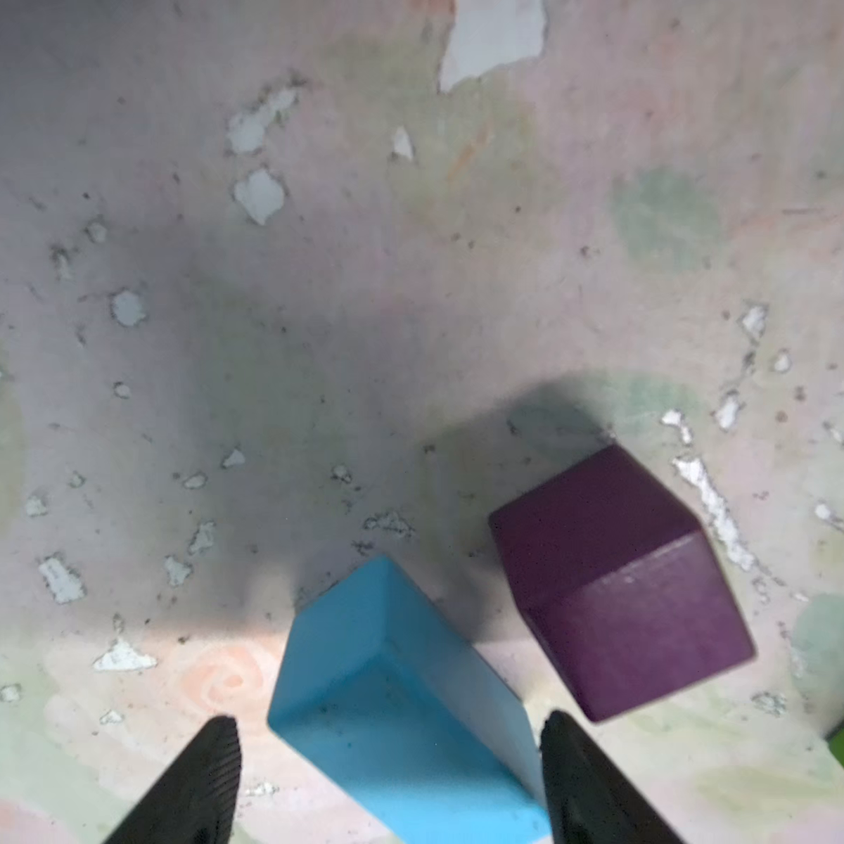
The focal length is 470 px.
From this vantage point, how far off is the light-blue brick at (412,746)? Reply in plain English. It's about 8.5cm away.
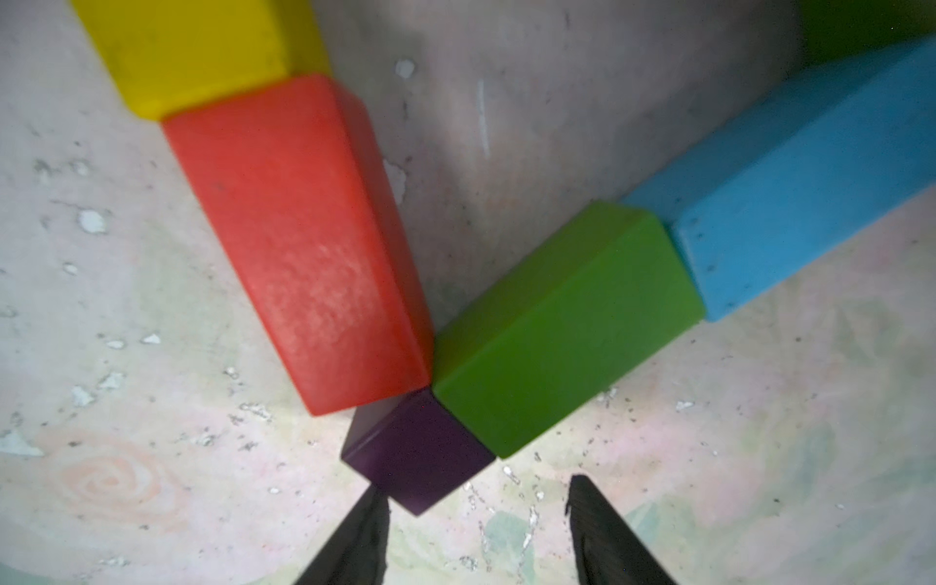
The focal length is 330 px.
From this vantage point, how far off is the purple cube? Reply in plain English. It's about 8.5cm away.
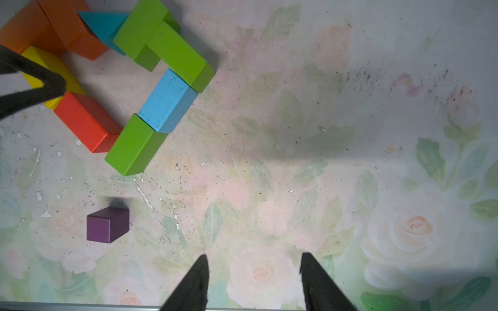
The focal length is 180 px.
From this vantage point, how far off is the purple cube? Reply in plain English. It's about 20.2cm away.
